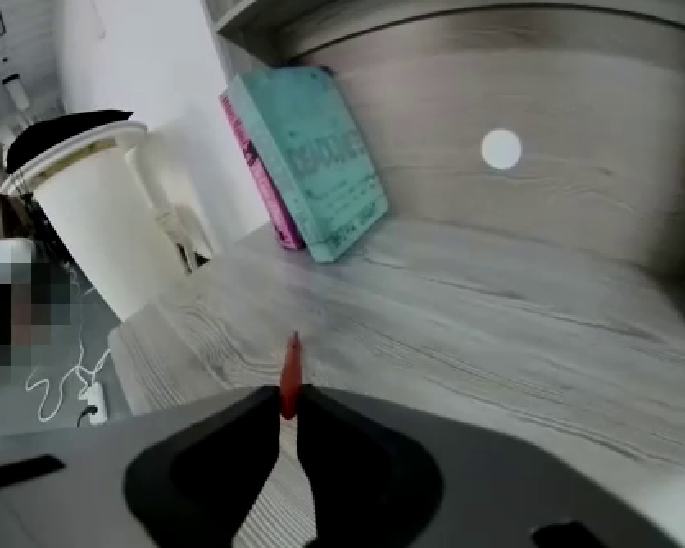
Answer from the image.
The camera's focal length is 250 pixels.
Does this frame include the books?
yep

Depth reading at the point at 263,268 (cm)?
about 34.7 cm

